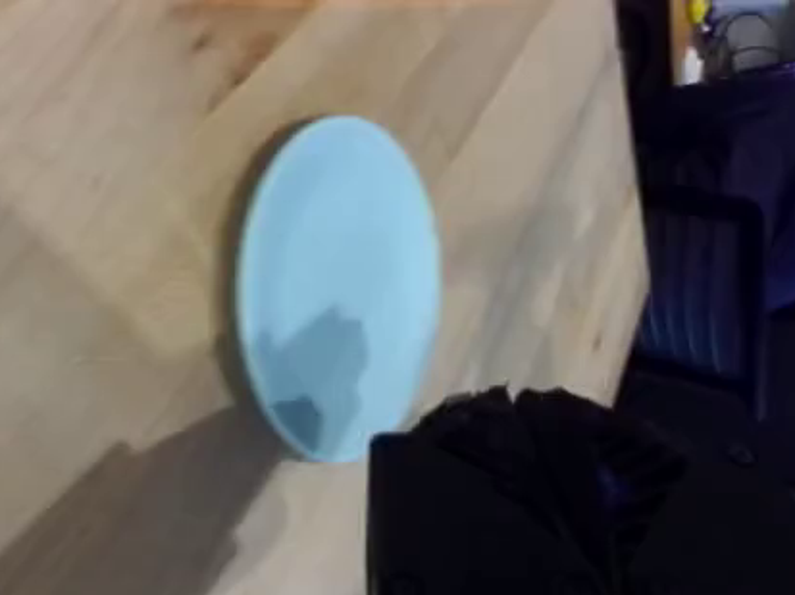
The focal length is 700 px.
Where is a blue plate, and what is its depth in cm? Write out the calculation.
Pixel: (339, 257)
Opposite edges: (338, 116), (338, 461)
Span in the image = 461 − 116 = 345 px
True span ≈ 11.3 cm
Distance from the camera = focal length × true span / span in the image = 700 × 11.3 / 345 = 22.9 cm
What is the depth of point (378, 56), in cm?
25.2
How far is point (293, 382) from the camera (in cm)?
21.7
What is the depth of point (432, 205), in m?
0.293
